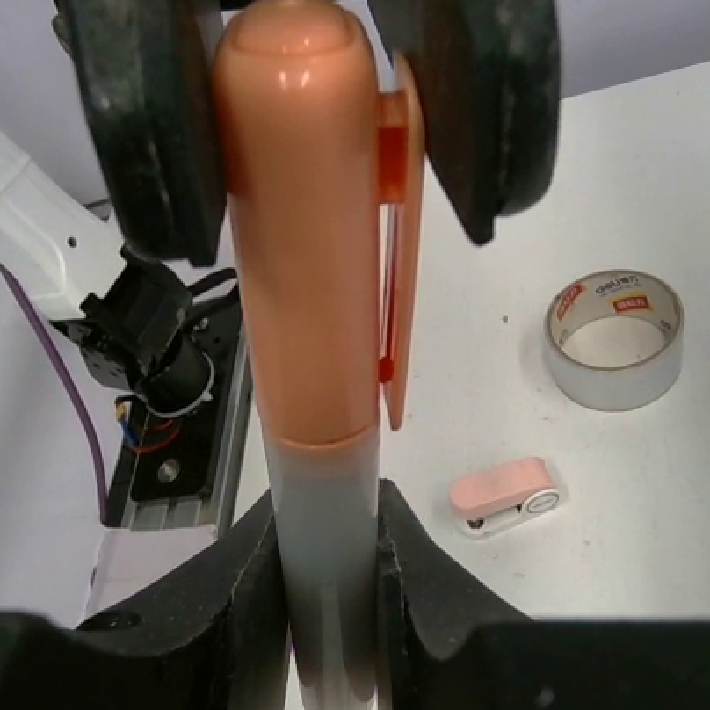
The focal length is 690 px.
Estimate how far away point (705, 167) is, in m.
0.536
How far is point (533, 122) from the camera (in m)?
0.046
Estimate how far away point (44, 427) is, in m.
0.635
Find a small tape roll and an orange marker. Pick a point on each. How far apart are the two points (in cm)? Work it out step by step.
Small tape roll: pixel (600, 296), depth ≈ 47.1 cm
Orange marker: pixel (322, 150), depth ≈ 5.9 cm
Gap across the image ≈ 17.4 cm
Depth gap = 47.1 - 5.9 = 41.2 cm
Total distance = √(gap across the image² + depth gap²) = √(17.4² + 41.2²) = 44.7 cm
